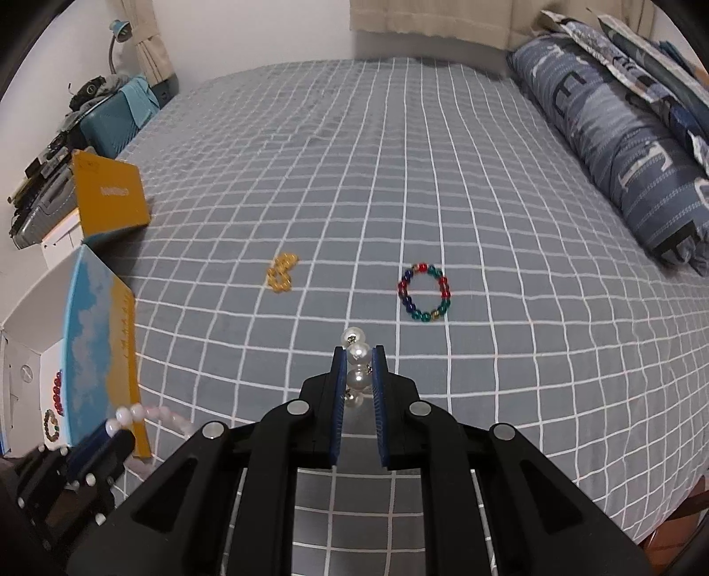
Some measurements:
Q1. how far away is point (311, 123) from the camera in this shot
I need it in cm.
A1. 54.6cm.

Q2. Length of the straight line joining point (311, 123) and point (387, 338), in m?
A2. 0.539m.

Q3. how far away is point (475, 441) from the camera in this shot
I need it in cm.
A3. 6.5cm.

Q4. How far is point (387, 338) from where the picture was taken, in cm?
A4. 25.9cm.

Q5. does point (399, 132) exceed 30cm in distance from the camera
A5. Yes.

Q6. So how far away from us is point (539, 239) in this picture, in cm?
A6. 33.0cm.

